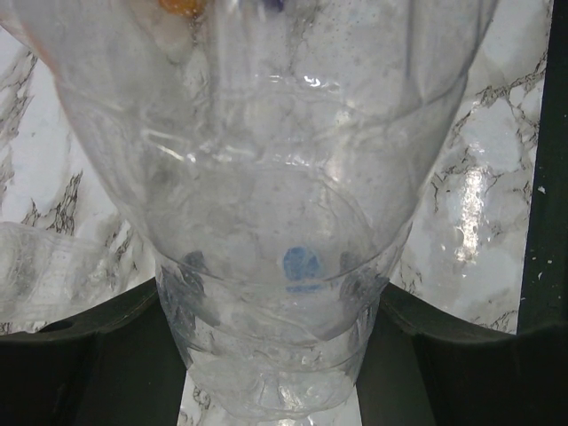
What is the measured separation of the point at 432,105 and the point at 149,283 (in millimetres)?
258

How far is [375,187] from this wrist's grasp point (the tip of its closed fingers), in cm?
14.7

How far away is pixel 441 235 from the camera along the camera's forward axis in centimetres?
24.6

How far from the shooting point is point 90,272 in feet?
0.980

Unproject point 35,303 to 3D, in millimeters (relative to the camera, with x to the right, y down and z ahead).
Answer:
(-216, 75, 296)

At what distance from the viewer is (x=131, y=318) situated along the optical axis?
0.267 ft

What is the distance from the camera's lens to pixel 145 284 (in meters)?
0.106

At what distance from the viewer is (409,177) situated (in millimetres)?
267

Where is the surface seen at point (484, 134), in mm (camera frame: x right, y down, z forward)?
(148, -62, 257)

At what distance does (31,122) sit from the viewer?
0.359m

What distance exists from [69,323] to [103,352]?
1.6 cm

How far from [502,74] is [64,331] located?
0.318 m

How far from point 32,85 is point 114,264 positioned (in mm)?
235

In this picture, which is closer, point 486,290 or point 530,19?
point 486,290

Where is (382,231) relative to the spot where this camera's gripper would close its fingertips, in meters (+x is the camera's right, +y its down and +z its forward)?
(0.079, -0.008, 0.111)

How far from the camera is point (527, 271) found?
23.2 cm

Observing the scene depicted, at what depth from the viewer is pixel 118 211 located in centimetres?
30.8

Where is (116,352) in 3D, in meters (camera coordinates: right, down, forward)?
(-0.036, 0.029, 0.074)

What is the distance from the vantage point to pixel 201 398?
0.254 m

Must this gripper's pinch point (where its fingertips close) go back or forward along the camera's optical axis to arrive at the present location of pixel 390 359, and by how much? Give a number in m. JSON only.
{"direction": "back", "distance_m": 0.068}

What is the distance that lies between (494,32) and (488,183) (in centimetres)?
12.8

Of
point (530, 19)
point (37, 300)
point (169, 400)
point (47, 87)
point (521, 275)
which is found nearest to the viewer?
point (169, 400)

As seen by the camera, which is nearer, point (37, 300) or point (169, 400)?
point (169, 400)

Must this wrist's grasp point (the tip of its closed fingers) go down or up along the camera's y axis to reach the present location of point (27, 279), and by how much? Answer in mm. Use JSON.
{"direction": "down", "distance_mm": 34}

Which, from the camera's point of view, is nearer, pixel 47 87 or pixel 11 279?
pixel 11 279

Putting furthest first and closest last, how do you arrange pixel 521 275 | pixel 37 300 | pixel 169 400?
pixel 37 300
pixel 521 275
pixel 169 400

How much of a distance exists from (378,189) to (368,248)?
0.047 meters
